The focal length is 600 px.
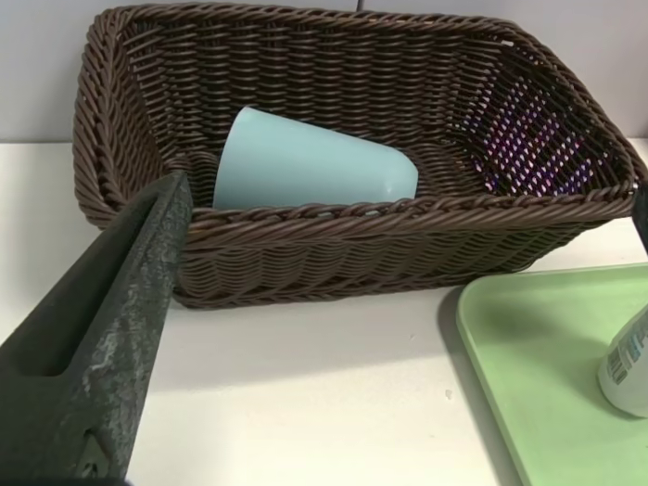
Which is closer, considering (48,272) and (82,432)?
(82,432)

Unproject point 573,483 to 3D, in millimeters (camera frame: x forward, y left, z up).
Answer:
(289, -122, -117)

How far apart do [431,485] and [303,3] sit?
0.300 metres

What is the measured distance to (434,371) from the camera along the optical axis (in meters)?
0.329

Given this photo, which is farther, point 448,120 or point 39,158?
point 448,120

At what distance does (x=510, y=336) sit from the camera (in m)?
0.348

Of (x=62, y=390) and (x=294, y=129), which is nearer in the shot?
(x=62, y=390)

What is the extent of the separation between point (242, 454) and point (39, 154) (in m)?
0.262

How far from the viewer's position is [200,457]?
284 millimetres

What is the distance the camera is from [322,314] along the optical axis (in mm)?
350

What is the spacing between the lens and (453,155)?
1.486 feet

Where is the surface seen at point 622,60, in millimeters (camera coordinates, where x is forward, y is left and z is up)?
(471, -248, 151)

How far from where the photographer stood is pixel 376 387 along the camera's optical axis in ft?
1.046

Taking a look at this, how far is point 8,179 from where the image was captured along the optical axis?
1.314 ft

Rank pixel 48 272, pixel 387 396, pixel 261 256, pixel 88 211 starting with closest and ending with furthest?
1. pixel 88 211
2. pixel 261 256
3. pixel 387 396
4. pixel 48 272

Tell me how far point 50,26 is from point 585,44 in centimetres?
38.5

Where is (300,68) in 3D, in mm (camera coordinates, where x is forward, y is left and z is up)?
(406, 15, 120)

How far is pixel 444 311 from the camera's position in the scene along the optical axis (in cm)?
36.1

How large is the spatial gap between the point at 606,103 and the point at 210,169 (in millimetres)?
345

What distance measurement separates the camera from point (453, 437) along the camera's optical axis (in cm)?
30.2

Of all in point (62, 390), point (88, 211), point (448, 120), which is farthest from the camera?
point (448, 120)

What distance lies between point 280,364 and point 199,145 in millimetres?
179

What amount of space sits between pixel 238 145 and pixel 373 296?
0.122m
